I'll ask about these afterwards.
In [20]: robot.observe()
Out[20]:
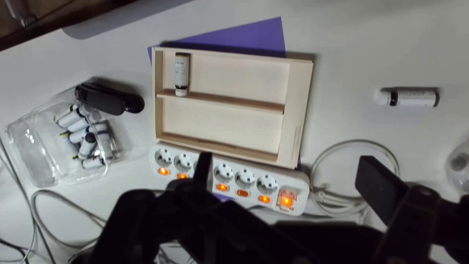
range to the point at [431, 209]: 10.0 cm
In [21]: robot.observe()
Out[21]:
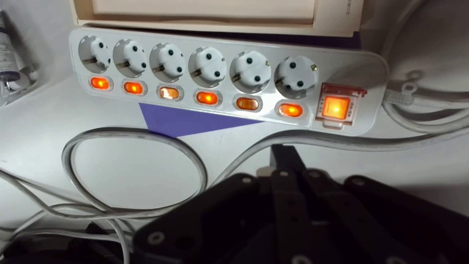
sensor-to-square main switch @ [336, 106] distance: 24.1 cm
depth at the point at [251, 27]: 24.4 cm
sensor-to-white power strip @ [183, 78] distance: 26.8 cm
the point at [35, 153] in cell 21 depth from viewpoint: 41.6 cm
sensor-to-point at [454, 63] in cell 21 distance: 24.0 cm
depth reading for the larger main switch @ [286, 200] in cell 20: 48.8 cm
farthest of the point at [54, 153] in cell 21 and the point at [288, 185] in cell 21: the point at [54, 153] in cell 21
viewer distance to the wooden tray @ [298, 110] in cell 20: 46.0 cm
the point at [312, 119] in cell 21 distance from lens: 25.0 cm
